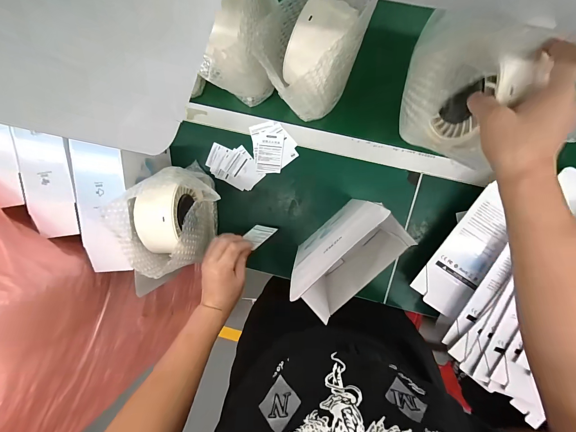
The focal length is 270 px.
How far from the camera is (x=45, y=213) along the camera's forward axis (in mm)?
472

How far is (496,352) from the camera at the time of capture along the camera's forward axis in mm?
494

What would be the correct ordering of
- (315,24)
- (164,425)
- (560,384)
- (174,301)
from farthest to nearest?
(174,301)
(315,24)
(164,425)
(560,384)

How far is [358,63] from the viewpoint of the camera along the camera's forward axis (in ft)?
1.73

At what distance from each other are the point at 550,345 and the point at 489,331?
11.06 inches

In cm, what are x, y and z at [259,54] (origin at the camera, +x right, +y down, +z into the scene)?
(-4.6, -26.0, 42.9)

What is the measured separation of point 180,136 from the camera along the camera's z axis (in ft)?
1.93

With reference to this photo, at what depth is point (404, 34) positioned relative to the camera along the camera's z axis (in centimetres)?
47.8

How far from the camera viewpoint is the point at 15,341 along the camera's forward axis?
36.9 cm

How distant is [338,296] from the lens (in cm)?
45.0

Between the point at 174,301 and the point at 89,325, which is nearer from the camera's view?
the point at 89,325

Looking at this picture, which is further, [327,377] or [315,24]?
[315,24]

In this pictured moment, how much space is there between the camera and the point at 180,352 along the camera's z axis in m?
0.38

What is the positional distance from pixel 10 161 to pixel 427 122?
71.1 cm

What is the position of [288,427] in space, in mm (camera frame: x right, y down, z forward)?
(1, 192, 242)

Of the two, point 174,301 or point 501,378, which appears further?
point 174,301

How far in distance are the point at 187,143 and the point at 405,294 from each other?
588mm

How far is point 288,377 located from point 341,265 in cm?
32.2

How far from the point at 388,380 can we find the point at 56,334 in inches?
20.14

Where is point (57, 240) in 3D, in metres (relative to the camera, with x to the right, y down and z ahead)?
(-0.402, 0.042, 0.465)

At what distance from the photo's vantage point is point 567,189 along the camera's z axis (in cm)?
50.0

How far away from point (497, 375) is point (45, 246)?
84.8cm

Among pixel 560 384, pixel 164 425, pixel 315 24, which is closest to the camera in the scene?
pixel 560 384
